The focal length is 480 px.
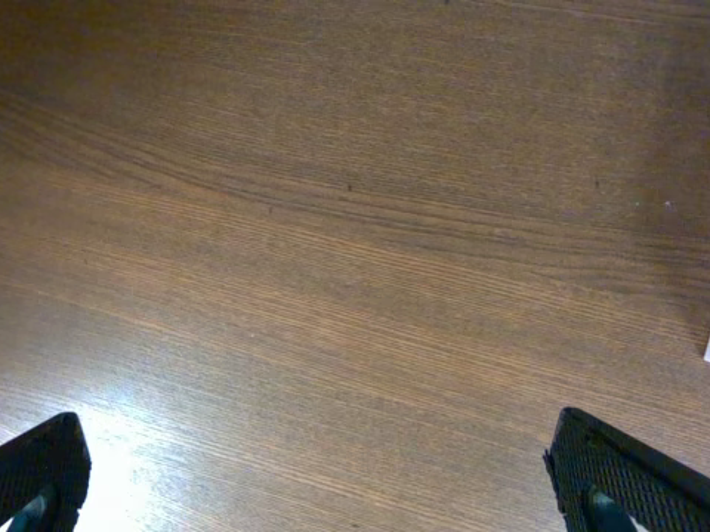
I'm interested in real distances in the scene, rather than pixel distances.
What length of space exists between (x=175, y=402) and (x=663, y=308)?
328mm

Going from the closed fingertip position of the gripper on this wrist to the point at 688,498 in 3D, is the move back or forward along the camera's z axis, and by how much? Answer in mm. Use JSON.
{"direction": "back", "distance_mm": 31}

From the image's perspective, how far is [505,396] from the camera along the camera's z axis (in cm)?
30.9

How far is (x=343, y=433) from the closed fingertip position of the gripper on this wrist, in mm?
241

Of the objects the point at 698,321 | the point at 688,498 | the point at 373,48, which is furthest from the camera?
the point at 373,48

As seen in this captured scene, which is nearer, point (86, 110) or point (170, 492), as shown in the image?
point (170, 492)

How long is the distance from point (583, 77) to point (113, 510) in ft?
1.465

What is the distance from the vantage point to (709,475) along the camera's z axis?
29.0 cm

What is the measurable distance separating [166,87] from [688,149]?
358 millimetres

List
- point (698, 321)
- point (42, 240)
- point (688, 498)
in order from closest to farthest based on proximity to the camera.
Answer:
point (688, 498), point (698, 321), point (42, 240)

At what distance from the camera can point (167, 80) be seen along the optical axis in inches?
14.17

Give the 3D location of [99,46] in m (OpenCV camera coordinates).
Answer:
(-0.205, -0.177, 0.371)

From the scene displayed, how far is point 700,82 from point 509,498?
282 mm

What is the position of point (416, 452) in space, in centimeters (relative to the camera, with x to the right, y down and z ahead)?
(3.9, 12.2, 31.5)

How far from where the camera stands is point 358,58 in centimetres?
33.8

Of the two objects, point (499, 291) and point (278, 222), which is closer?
point (499, 291)

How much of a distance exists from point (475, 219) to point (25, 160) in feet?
1.172

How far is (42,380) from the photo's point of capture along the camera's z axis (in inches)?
14.17

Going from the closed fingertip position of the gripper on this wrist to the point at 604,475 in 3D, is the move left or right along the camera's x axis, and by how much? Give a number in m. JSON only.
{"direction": "right", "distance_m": 0.048}

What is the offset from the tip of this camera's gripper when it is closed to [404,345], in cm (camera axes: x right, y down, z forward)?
(3.9, 1.8, 22.6)

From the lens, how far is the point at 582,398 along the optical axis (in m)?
0.302

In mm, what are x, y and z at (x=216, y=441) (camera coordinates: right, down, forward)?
(-99, 125, 335)

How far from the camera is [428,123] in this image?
1.076ft

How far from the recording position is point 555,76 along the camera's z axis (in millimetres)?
318

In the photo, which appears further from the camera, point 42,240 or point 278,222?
point 42,240

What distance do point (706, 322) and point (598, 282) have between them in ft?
0.206

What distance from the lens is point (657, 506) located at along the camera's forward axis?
0.227ft
